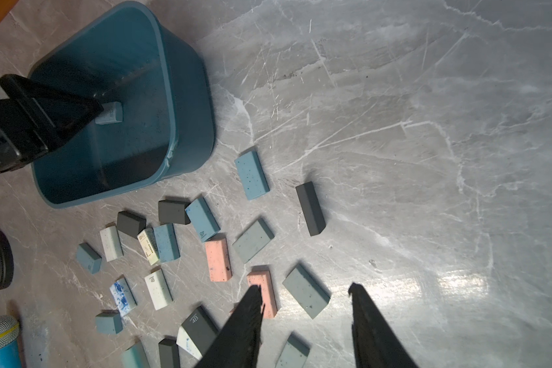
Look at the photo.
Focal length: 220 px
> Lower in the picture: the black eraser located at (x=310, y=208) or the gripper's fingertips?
the gripper's fingertips
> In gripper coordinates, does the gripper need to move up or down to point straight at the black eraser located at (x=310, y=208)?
down
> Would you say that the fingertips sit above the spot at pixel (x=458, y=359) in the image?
yes
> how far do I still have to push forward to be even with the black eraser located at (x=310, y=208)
10.3 centimeters
